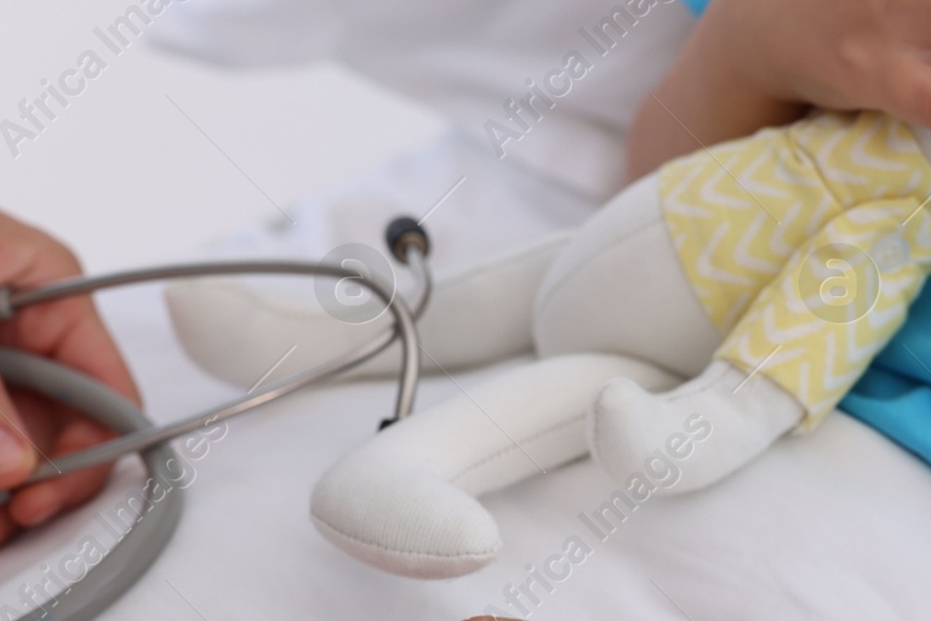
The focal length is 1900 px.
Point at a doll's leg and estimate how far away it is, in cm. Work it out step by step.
Location: (323, 335)
Endpoints: (176, 330), (532, 303)
Apparent span = sqrt((532 - 176)^2 + (330 - 303)^2) = 357 px
Physical span ≈ 10.0 cm
Distance from the camera = focal length * physical span / apparent span = 1900 * 10.0 / 357 = 53.2 cm
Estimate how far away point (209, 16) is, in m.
0.653
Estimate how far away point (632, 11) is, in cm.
61.6
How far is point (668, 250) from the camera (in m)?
0.469
